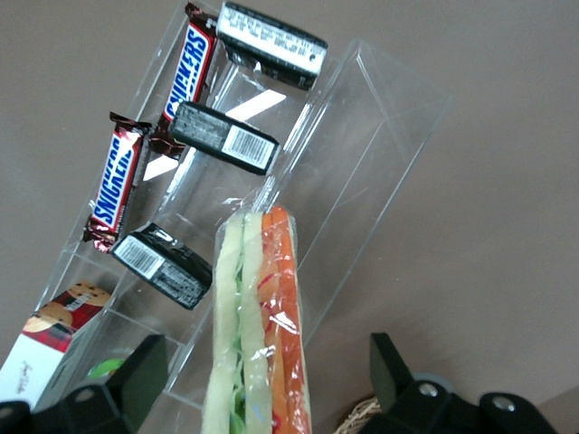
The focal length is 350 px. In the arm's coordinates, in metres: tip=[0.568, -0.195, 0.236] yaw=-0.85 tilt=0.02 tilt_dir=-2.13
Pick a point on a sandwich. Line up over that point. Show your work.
Sandwich: pixel (259, 316)
Spot straight below the gripper: (276, 301)
Error right in the picture: about -0.010 m
Error up in the picture: about -0.006 m
Picture right, in the arm's axes = (cos(yaw), sin(yaw)) = (cos(-0.85), sin(-0.85)) = (0.660, -0.751)
Picture up, in the arm's axes = (-sin(yaw), cos(yaw)) = (0.751, 0.660)
Move = error right * picture right + error up * picture up = -0.010 * (0.660, -0.751) + (-0.006) * (0.751, 0.660) = (-0.011, 0.004) m
Goal = tip + move = (0.568, -0.195) + (-0.011, 0.004) = (0.557, -0.191) m
Distance to move = sqrt((-0.011)^2 + 0.004^2) = 0.012 m
Lined up before moving (within 0.02 m)? 0.012 < 0.02, so yes
